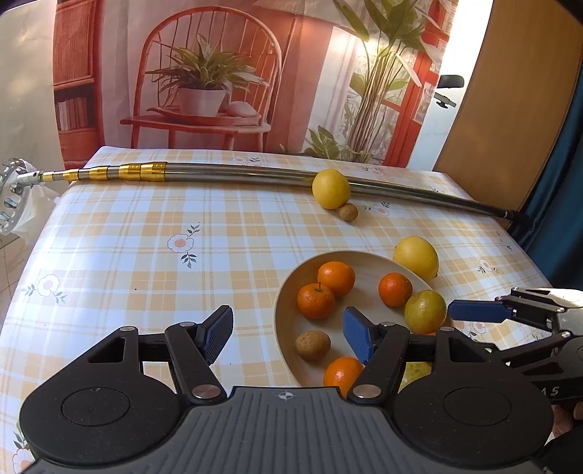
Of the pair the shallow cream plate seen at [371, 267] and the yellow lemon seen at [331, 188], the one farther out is the yellow lemon.
